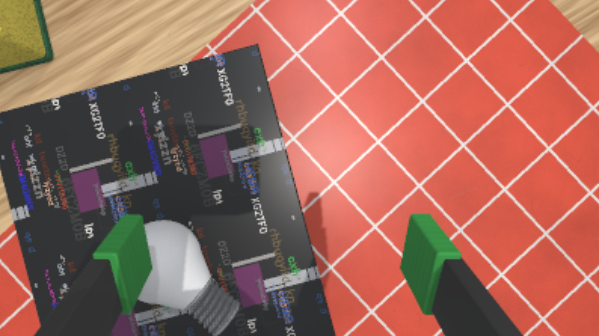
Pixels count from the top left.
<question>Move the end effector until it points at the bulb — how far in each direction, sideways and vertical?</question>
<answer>Left 3.5 cm, down 3.0 cm.</answer>
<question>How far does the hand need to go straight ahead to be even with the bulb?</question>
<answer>1.6 cm.</answer>
